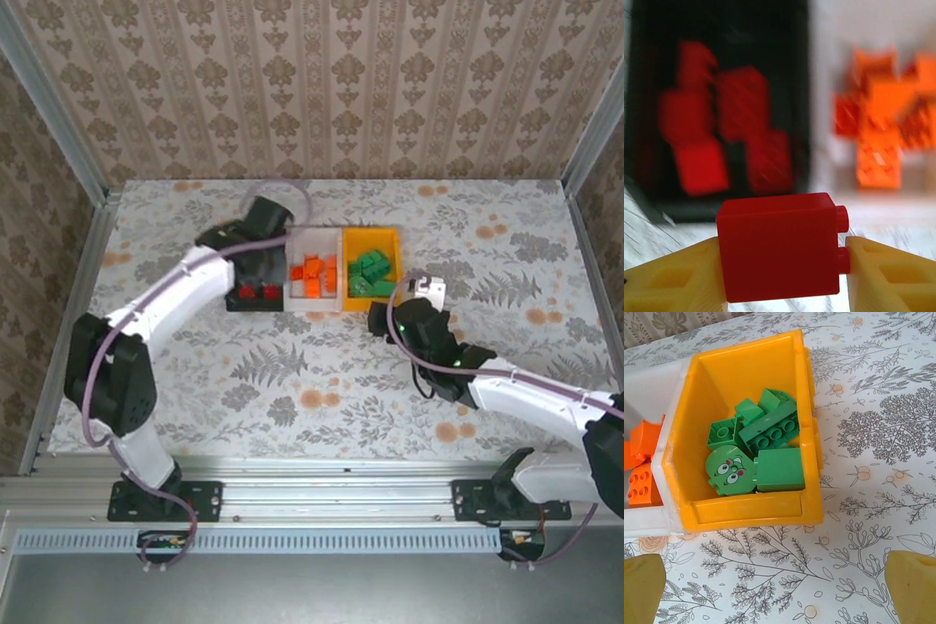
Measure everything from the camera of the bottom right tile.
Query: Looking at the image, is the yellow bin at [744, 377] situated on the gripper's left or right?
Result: Easy: left.
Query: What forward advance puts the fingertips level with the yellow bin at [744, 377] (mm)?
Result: 225 millimetres along the approach axis.
